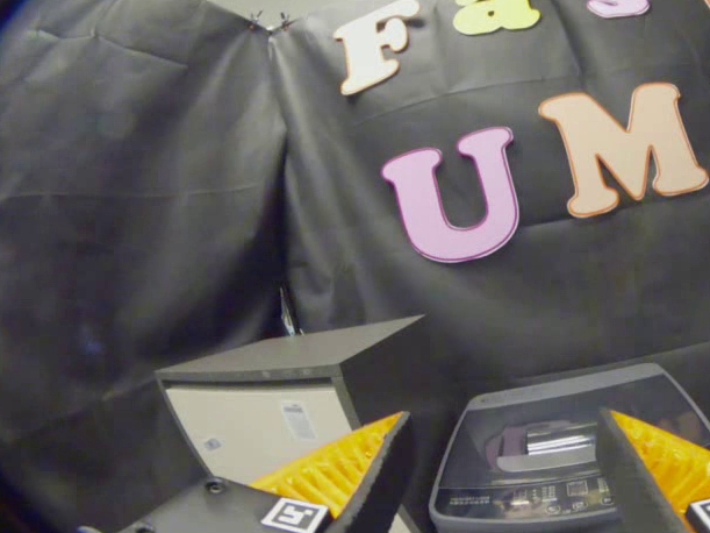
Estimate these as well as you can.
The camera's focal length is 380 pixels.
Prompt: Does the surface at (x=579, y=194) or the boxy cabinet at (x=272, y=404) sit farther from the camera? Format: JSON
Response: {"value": "surface at (x=579, y=194)"}

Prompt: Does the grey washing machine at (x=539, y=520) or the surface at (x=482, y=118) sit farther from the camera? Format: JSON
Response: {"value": "surface at (x=482, y=118)"}

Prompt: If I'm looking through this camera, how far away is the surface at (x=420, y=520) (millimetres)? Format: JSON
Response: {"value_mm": 340}

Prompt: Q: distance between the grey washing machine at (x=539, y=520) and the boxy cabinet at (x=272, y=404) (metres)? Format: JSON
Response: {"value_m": 0.305}

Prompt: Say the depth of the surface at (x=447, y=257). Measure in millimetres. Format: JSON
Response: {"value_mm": 806}

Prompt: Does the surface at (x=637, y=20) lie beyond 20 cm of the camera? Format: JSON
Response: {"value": true}

